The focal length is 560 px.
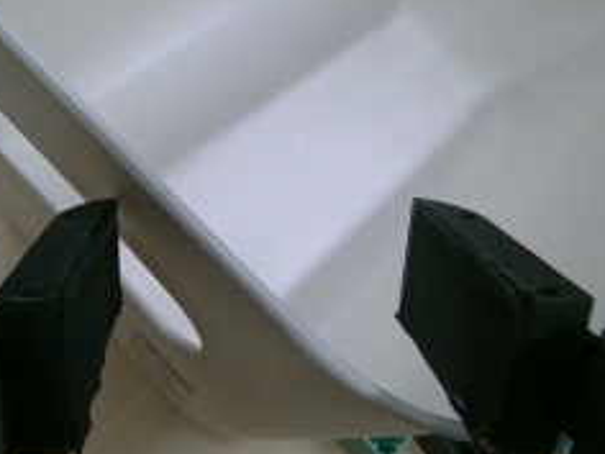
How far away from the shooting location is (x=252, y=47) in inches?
11.19

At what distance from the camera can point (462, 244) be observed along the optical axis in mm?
87

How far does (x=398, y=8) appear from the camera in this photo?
32.8 centimetres

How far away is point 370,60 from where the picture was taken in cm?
31.1

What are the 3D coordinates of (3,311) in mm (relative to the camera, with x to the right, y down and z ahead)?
(-38, 11, 66)

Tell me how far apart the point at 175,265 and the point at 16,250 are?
0.14 m

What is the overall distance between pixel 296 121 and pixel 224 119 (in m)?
0.04

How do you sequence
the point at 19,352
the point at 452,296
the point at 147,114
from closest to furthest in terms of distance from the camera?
the point at 19,352
the point at 452,296
the point at 147,114

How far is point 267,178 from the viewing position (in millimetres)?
258

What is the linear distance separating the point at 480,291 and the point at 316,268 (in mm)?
166

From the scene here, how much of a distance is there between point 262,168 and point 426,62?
12.6cm

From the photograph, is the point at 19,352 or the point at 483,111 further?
the point at 483,111

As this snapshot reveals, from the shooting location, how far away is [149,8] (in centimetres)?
24.9

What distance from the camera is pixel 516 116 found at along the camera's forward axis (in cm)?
30.6

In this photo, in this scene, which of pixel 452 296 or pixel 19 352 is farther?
pixel 452 296

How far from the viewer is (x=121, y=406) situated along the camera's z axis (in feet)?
0.66

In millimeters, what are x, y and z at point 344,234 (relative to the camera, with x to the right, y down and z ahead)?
(18, 3, 258)

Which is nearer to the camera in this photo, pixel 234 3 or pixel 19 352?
pixel 19 352

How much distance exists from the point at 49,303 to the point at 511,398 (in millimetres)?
61

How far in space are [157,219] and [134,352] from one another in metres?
0.12

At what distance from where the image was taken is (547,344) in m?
0.08

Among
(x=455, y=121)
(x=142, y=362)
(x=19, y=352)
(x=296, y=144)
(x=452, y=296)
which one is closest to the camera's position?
(x=19, y=352)

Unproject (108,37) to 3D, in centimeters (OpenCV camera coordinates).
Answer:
(-8.7, -8.6, 23.9)
